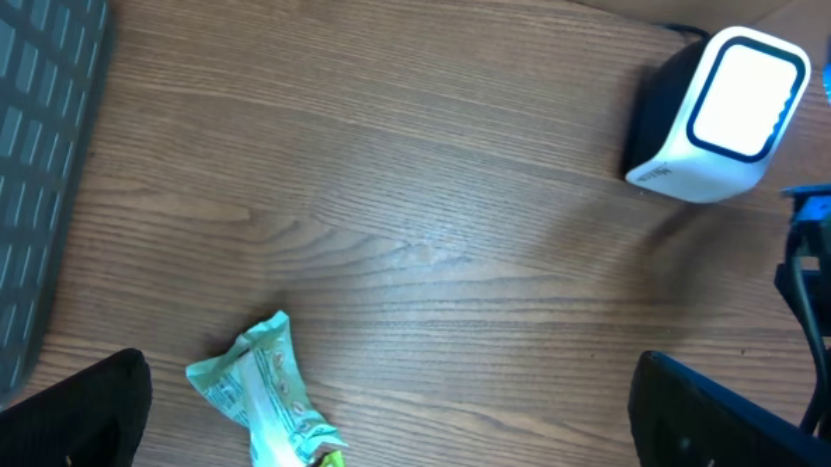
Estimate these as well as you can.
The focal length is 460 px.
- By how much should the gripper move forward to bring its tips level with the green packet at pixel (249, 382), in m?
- The green packet at pixel (249, 382) is 0.160 m ahead.
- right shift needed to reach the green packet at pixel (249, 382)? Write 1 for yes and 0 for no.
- 0
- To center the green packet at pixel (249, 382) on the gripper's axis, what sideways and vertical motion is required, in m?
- To center the green packet at pixel (249, 382) on the tool axis, the gripper moves 0.092 m left and 0.168 m down.
